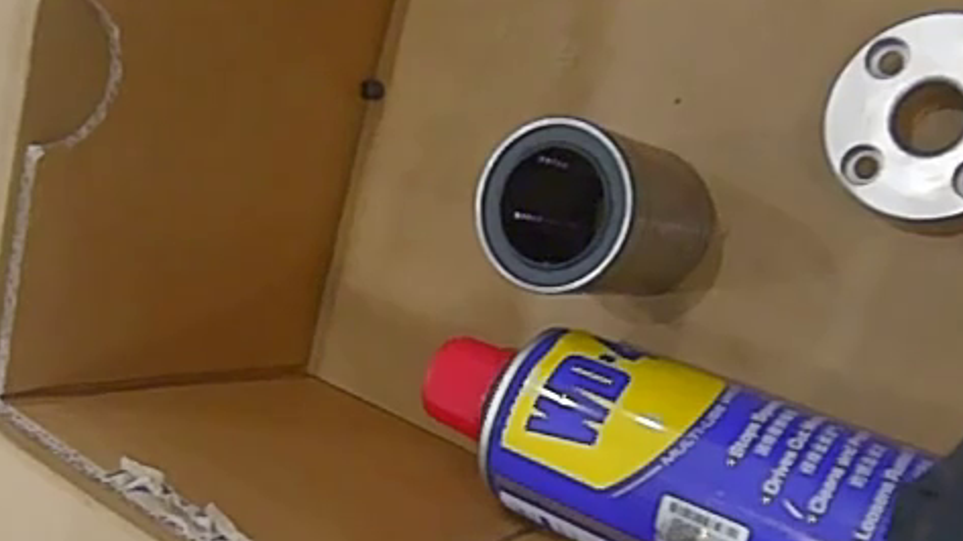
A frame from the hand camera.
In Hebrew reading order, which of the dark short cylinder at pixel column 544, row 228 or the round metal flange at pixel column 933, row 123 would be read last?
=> the dark short cylinder
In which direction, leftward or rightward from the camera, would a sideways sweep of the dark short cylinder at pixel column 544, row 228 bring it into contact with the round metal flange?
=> rightward
